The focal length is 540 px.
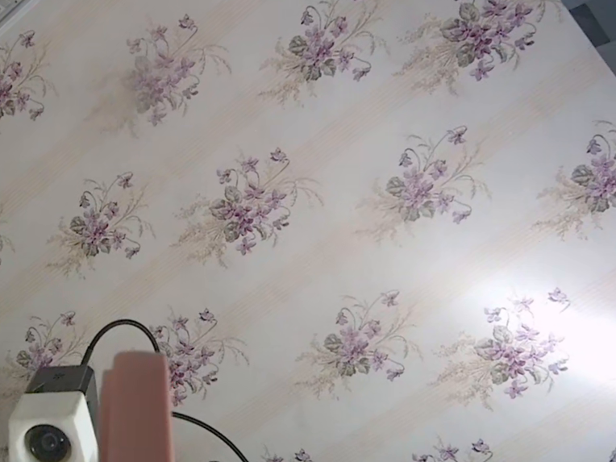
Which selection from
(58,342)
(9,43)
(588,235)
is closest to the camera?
(9,43)

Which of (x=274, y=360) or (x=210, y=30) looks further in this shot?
(x=274, y=360)

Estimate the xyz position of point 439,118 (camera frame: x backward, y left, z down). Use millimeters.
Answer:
(-788, -156, -138)

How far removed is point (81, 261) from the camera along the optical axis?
0.75 meters

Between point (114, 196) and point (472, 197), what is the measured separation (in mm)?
479

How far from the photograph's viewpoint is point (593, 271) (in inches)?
32.48

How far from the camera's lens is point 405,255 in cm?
80.4

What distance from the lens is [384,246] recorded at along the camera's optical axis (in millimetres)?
799

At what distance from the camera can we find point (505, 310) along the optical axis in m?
0.82

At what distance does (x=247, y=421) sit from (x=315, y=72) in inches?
18.49

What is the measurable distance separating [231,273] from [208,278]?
3.4 cm

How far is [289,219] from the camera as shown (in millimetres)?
781

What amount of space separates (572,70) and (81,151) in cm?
63.6

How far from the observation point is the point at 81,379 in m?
0.26

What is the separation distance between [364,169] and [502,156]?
168 mm

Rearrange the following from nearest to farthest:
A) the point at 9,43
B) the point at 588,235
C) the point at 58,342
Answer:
the point at 9,43
the point at 58,342
the point at 588,235

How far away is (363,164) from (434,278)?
0.17m

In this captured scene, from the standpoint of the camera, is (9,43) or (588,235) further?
(588,235)

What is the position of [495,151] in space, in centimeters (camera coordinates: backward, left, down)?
(-80.0, -22.3, -9.5)

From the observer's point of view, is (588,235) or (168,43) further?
(588,235)

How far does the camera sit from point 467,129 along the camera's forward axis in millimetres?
793

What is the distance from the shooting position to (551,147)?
31.68 inches

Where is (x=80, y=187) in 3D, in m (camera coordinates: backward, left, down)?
(-0.738, 0.329, -0.060)
